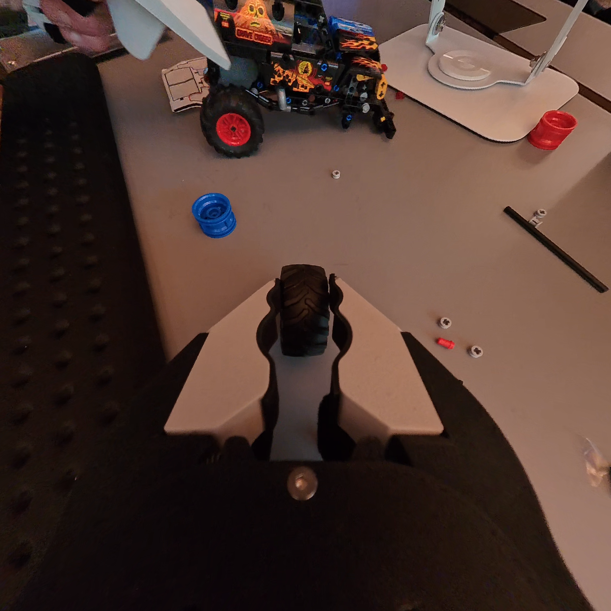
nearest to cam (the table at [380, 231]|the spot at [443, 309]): spot at [443, 309]
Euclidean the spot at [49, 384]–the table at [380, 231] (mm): 250
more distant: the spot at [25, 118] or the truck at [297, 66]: spot at [25, 118]
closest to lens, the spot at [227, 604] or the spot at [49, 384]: spot at [227, 604]
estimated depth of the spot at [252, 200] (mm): 236
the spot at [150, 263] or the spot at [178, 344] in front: spot at [178, 344]
